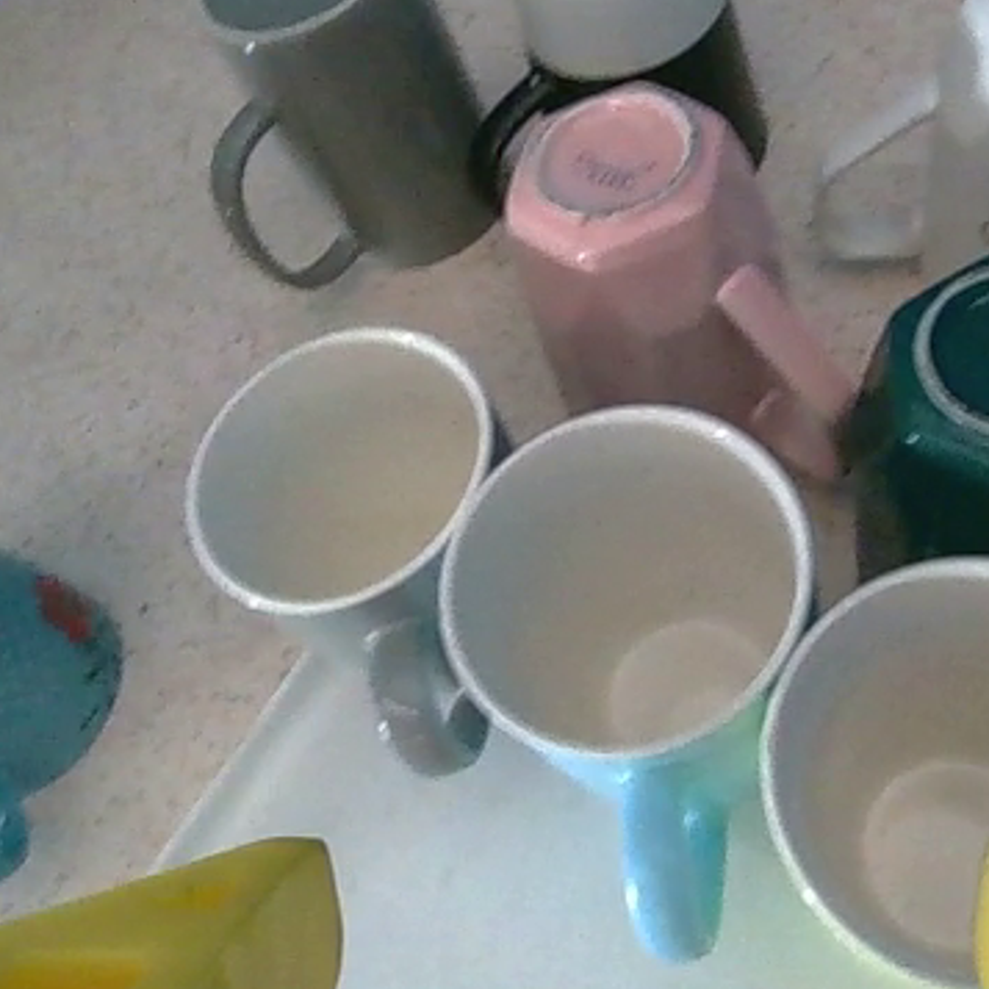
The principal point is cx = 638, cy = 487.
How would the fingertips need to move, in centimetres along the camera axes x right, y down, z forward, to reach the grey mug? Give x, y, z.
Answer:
-10.3, -18.6, 25.4
